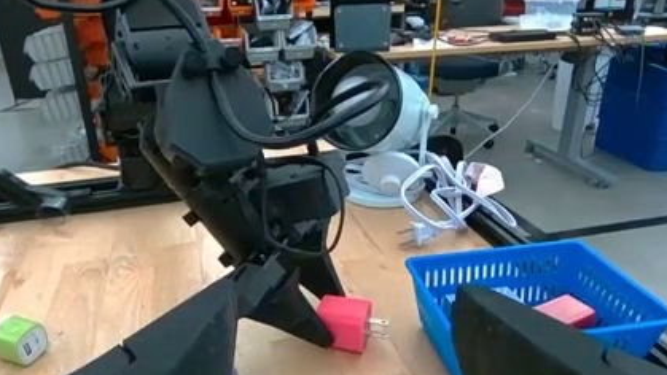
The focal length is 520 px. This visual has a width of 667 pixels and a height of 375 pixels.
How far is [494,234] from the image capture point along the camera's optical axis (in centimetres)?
55.5

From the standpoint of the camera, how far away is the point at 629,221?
239.2cm

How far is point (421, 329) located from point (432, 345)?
0.83 inches

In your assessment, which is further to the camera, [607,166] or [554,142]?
[554,142]

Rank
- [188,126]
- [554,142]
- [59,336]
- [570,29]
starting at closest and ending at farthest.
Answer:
1. [188,126]
2. [59,336]
3. [570,29]
4. [554,142]

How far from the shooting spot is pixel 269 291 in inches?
13.40

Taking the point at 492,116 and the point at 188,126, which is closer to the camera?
the point at 188,126

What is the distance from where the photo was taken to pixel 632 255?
213.5 centimetres

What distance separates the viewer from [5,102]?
13.169 feet

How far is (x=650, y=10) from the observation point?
5.914m

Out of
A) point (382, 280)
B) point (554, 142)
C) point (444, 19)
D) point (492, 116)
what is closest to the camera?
point (382, 280)

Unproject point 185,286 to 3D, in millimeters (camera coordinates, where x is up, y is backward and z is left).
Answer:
(-96, -483, 143)

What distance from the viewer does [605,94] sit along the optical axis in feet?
10.193

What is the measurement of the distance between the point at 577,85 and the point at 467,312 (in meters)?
3.085

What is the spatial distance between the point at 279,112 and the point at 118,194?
1.776m

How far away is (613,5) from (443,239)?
191.82 inches

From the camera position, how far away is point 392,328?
0.430 metres

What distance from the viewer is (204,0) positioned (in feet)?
6.977

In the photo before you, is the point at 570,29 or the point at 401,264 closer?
the point at 401,264

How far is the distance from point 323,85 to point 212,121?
31.3cm

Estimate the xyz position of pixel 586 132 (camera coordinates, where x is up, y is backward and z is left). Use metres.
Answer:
(0.314, -3.109, -1.450)

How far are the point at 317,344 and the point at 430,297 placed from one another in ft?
0.305

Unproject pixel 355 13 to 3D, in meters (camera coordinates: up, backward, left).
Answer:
(0.739, -2.236, -0.088)
